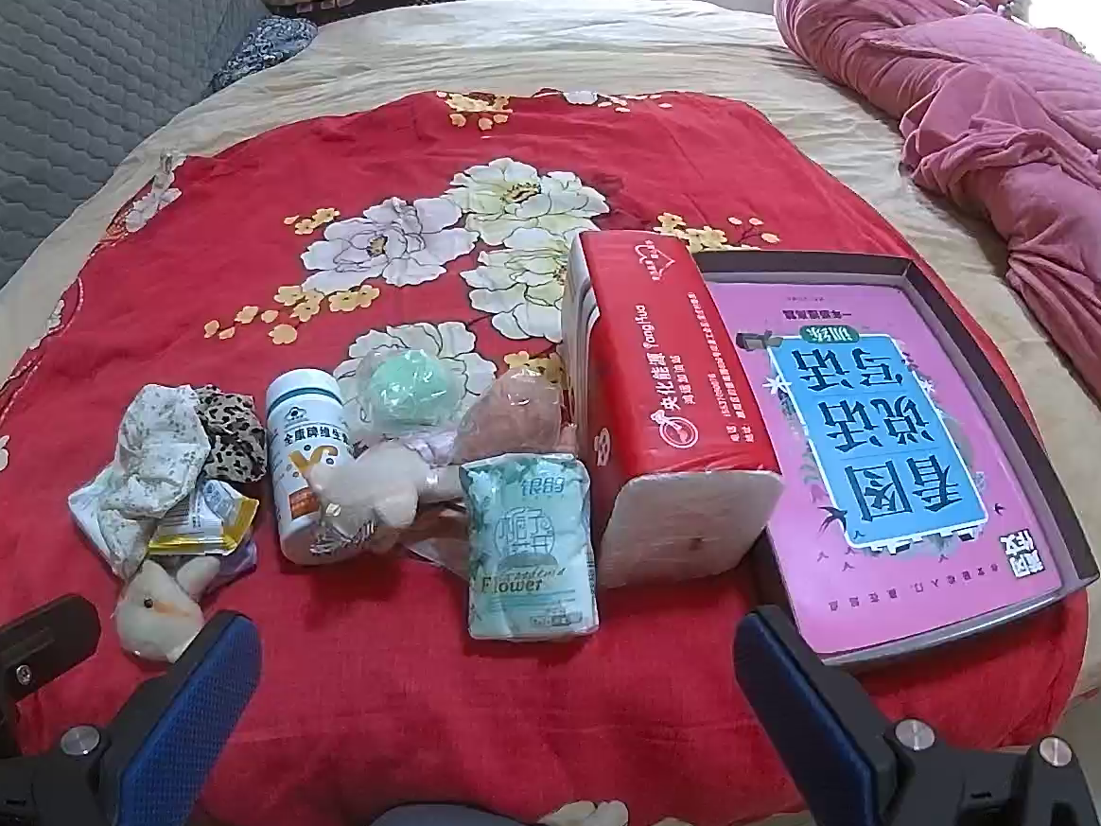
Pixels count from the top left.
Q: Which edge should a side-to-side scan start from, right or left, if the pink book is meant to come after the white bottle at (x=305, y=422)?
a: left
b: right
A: a
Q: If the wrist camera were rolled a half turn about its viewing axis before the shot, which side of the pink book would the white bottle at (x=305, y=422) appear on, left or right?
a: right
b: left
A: a
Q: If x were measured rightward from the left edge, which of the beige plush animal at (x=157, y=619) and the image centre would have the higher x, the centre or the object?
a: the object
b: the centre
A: b
